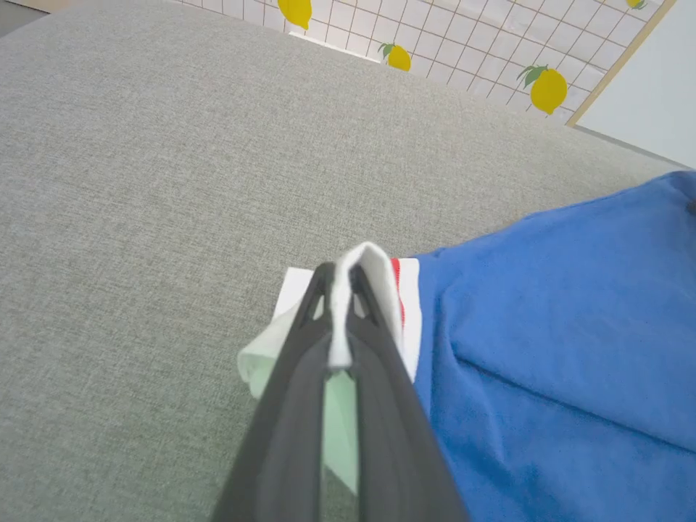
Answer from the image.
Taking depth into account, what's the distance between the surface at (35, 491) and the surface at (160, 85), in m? approx. 0.237 m
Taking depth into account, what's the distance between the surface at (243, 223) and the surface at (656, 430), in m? approx. 0.219 m
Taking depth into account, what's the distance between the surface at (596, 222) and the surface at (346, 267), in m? approx. 0.227 m
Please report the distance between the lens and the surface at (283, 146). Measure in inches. approx. 8.7 in
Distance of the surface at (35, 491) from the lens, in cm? approx. 10.9 cm
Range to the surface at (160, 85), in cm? approx. 23.1 cm
